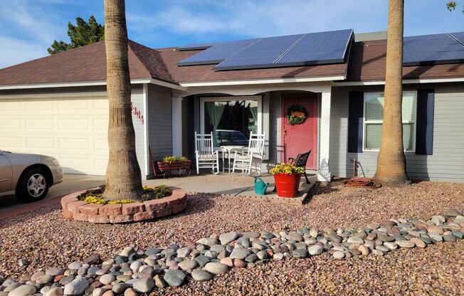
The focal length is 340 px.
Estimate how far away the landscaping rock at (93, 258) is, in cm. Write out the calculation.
Edges: (83, 260), (101, 259)
True span ≈ 18.5 cm
Span in the image = sqrt((101 - 83)^2 + (260 - 259)^2) = 18 px
Distance = focal length * true span / span in the image = 340 * 18.5 / 18 = 349.4 cm
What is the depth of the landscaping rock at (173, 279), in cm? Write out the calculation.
Edges: (163, 278), (185, 278)
True span ≈ 20.8 cm
Span in the image = 185 - 163 = 22 px
Distance = focal length * true span / span in the image = 340 * 20.8 / 22 = 321.5 cm
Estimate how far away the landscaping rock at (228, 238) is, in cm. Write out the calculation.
Edges: (220, 241), (237, 232)
True span ≈ 24.3 cm
Span in the image = sqrt((237 - 220)^2 + (241 - 232)^2) = 19 px
Distance = focal length * true span / span in the image = 340 * 24.3 / 19 = 434.8 cm
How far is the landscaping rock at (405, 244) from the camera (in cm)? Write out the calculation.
Edges: (395, 242), (415, 244)
True span ≈ 23.0 cm
Span in the image = sqrt((415 - 395)^2 + (244 - 242)^2) = 20 px
Distance = focal length * true span / span in the image = 340 * 23.0 / 20 = 391.0 cm
